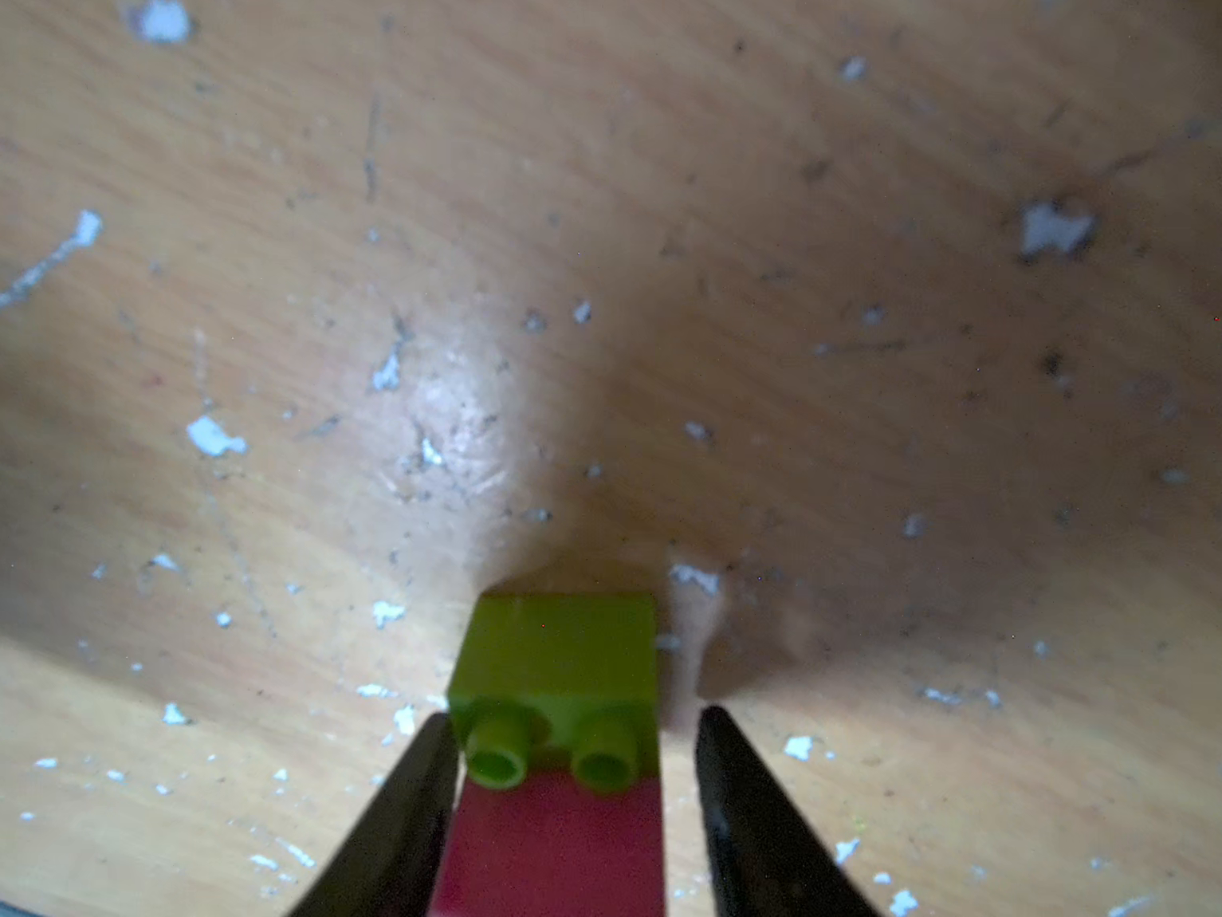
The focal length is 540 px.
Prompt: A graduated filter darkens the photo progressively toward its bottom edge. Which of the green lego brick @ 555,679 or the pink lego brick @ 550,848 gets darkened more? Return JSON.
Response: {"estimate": "the pink lego brick"}

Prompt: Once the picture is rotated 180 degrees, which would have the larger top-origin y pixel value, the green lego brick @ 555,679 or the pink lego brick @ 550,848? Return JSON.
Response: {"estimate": "the green lego brick"}

